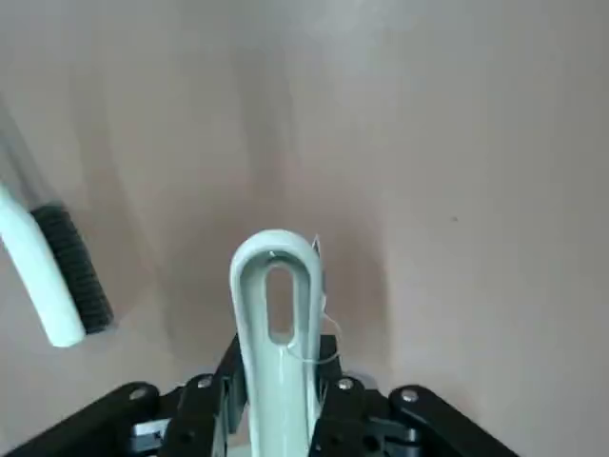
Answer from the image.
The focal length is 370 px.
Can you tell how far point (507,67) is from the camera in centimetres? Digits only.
34.0
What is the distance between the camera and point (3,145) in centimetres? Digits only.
38.8
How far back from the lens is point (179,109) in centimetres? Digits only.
36.8
